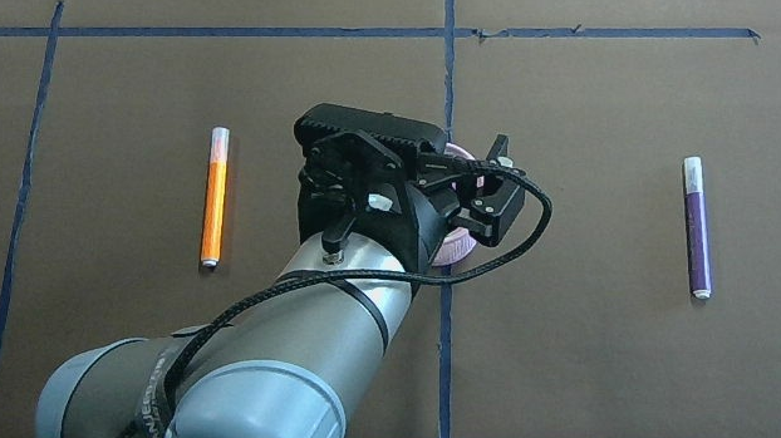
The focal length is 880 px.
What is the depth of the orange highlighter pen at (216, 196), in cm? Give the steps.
Endpoints: (209, 267), (223, 126)
Real span ≈ 13.7 cm
Span in the image = √((223 − 209)² + (267 − 126)²) = 142 px
Depth = focal length × real span ÷ span in the image = 880 × 13.7 ÷ 142 = 84.9 cm
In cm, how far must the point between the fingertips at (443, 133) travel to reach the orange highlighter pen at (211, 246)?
27.6
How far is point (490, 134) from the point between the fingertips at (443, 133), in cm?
18.8
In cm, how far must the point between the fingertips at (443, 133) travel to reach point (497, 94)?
21.0
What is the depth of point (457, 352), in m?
0.79
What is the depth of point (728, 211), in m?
0.83
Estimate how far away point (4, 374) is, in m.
0.77
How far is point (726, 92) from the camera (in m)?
0.88
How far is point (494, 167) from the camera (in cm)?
61.9
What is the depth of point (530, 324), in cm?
79.3
